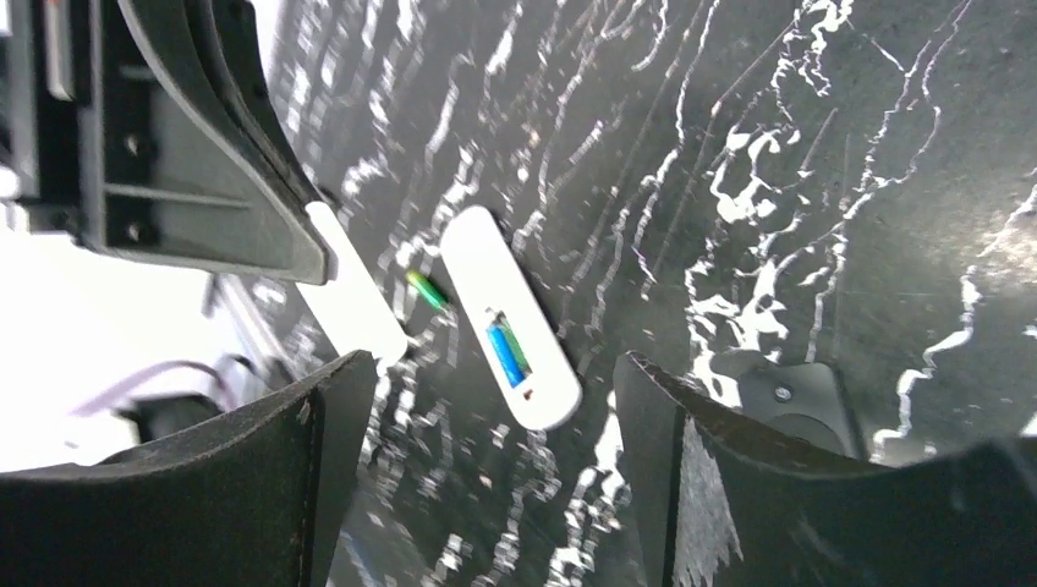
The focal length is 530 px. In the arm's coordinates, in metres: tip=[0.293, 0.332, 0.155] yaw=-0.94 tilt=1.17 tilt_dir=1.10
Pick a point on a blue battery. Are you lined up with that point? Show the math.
Blue battery: at (498, 339)
Where the gripper would land if lowered vertically: (713, 354)
Offset right in the image ≈ -0.118 m
Offset up in the image ≈ 0.009 m
Image right, in the arm's axes = (cos(yaw), sin(yaw)) = (cos(-0.94), sin(-0.94)) = (0.590, -0.808)
Image up, in the arm's axes = (-sin(yaw), cos(yaw)) = (0.808, 0.590)
Move = offset right · image right + offset up · image up = -0.118 · (0.590, -0.808) + 0.009 · (0.808, 0.590) = (-0.062, 0.101) m
New position = tip + move = (0.293, 0.332) + (-0.062, 0.101) = (0.231, 0.433) m
Length of the move = √((-0.062)² + 0.101²) = 0.119 m
Lined up (within 0.02 m)? 0.119 ≥ 0.02, so no
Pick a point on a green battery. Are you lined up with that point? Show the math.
Green battery: at (429, 294)
Where the gripper would land if lowered vertically: (713, 354)
Offset right in the image ≈ -0.198 m
Offset up in the image ≈ 0.042 m
Image right, in the arm's axes = (cos(yaw), sin(yaw)) = (cos(-0.94), sin(-0.94)) = (0.590, -0.808)
Image up, in the arm's axes = (-sin(yaw), cos(yaw)) = (0.808, 0.590)
Move = offset right · image right + offset up · image up = -0.198 · (0.590, -0.808) + 0.042 · (0.808, 0.590) = (-0.083, 0.185) m
New position = tip + move = (0.293, 0.332) + (-0.083, 0.185) = (0.210, 0.517) m
Length of the move = √((-0.083)² + 0.185²) = 0.203 m
Lined up (within 0.02 m)? 0.203 ≥ 0.02, so no
